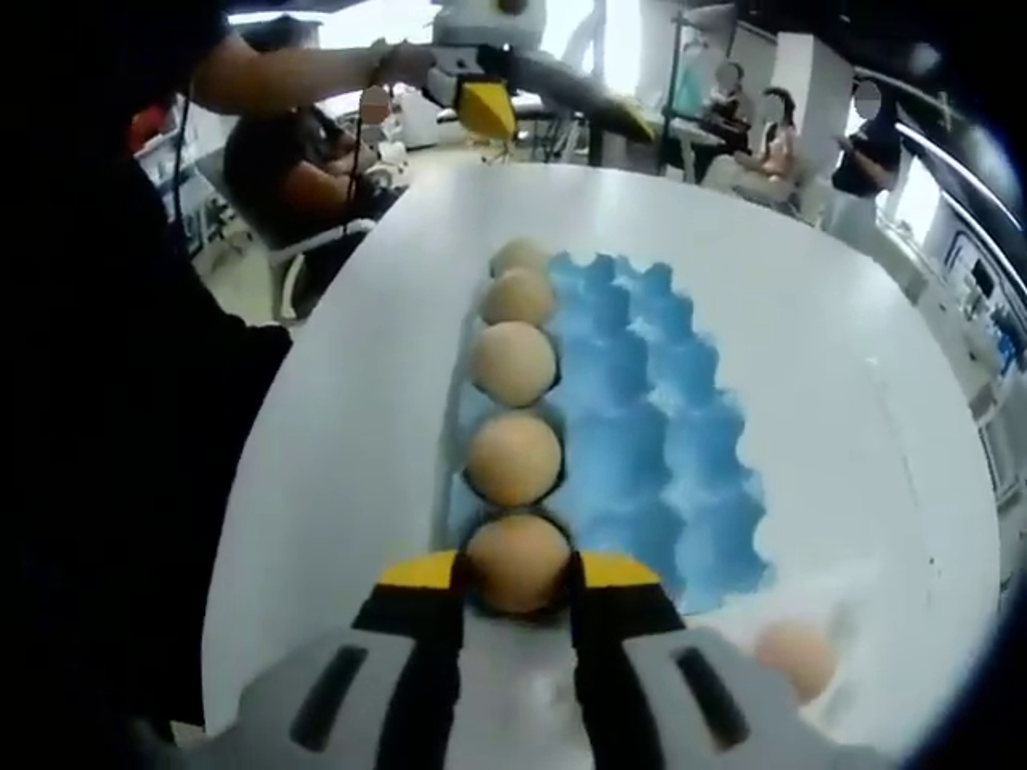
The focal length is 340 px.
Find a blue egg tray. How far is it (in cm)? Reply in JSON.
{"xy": [653, 488], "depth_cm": 13.0}
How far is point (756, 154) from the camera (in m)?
1.293
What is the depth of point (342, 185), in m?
0.568
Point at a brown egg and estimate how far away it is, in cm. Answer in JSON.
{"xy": [519, 554], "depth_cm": 10.0}
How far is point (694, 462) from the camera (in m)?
0.142
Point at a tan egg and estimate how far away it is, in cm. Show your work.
Pixel: (522, 295)
Opposite edges: (487, 295), (554, 297)
Size in the image = √((554 - 487)² + (297 - 295)²) = 67 px
Real size ≈ 3.7 cm
Depth = focal length · real size / size in the image = 340 · 3.7 / 67 = 18.8 cm
